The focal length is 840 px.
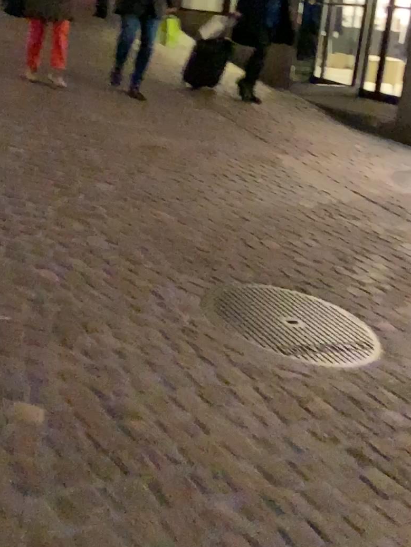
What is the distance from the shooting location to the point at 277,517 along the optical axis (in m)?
2.12

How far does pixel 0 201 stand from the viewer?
382 cm

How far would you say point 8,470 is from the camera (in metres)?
2.01

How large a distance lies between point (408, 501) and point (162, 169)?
2.99m

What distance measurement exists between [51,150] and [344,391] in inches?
104

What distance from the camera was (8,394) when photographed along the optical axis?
2.31 meters

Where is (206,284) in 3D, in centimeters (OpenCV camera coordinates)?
(0, 4, 346)

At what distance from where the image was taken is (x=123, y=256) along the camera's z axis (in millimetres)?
3524

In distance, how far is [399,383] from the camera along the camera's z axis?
3019 mm

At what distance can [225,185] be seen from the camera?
4942 mm

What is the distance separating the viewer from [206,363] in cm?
280

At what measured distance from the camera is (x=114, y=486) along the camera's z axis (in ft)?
6.75

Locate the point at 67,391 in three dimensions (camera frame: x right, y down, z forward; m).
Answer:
(-0.39, 0.33, 2.41)

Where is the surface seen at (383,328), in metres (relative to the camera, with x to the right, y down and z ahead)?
(0.72, 0.22, 3.48)
